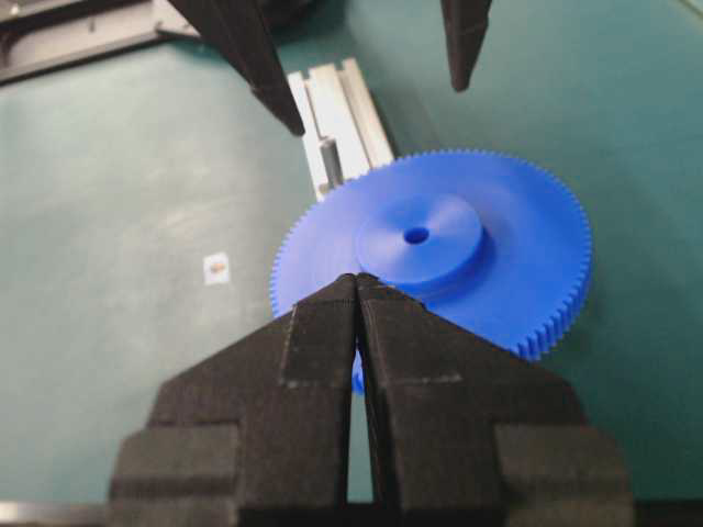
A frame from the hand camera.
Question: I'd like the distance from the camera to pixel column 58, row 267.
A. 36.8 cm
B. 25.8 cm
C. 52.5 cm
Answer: C. 52.5 cm

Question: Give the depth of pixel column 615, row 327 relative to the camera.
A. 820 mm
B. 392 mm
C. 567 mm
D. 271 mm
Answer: B. 392 mm

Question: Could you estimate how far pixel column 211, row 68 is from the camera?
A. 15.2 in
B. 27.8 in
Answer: B. 27.8 in

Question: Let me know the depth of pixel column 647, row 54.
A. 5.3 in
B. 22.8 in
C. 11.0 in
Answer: B. 22.8 in

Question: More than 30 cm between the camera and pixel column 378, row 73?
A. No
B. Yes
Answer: B. Yes

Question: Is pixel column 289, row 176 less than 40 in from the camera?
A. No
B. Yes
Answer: B. Yes

